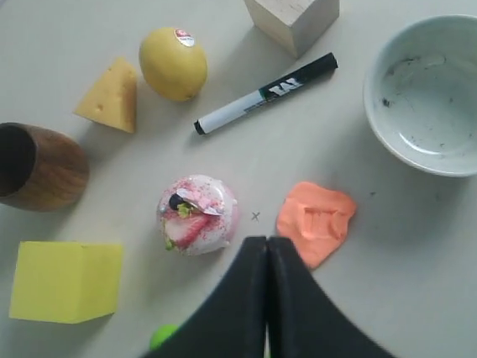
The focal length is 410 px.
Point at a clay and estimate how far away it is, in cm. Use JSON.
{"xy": [316, 222], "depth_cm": 35.9}
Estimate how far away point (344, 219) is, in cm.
35.3
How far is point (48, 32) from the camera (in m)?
0.466
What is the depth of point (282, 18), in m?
0.348
